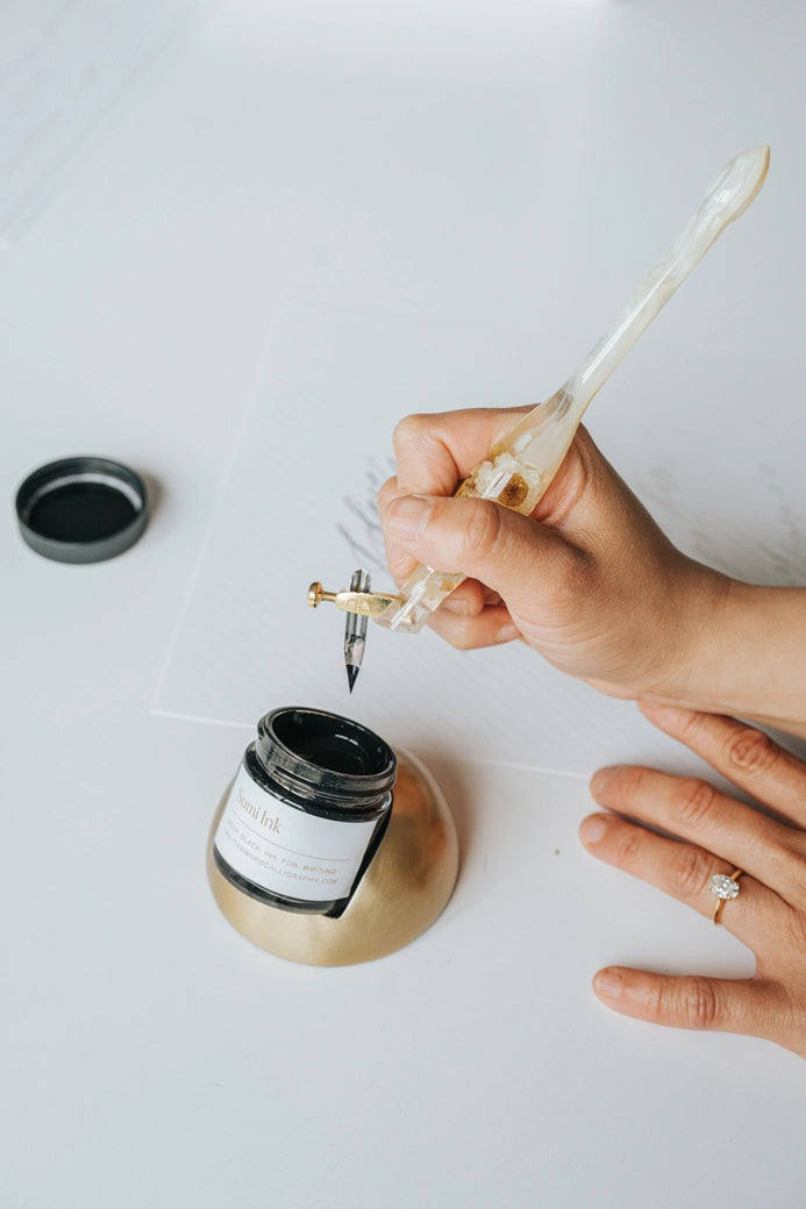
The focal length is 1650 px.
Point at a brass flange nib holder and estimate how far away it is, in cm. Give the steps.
Pixel: (352, 600)
Edge pixels: (307, 595), (398, 601)
Apparent size = √((398 - 307)² + (601 - 595)²) = 91 px
Real size ≈ 2.5 cm
Distance from the camera = focal length × real size / apparent size = 1650 × 2.5 / 91 = 45.3 cm
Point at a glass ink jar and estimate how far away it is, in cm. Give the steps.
Pixel: (306, 812)
Edge pixels: (270, 903), (340, 717)
Apparent size = √((340 - 270)² + (903 - 717)²) = 199 px
Real size ≈ 5.4 cm
Distance from the camera = focal length × real size / apparent size = 1650 × 5.4 / 199 = 44.8 cm
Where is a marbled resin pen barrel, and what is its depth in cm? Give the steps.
Pixel: (571, 400)
Edge pixels: (393, 629), (768, 147)
Apparent size = √((768 - 393)² + (629 - 147)²) = 611 px
Real size ≈ 15.9 cm
Distance from the camera = focal length × real size / apparent size = 1650 × 15.9 / 611 = 42.9 cm
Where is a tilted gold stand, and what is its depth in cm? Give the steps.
Pixel: (379, 893)
Edge pixels: (261, 945), (454, 835)
Apparent size = √((454 - 261)² + (945 - 835)²) = 222 px
Real size ≈ 6.4 cm
Distance from the camera = focal length × real size / apparent size = 1650 × 6.4 / 222 = 47.6 cm
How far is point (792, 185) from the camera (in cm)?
71.9
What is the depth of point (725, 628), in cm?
50.3
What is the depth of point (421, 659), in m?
0.554
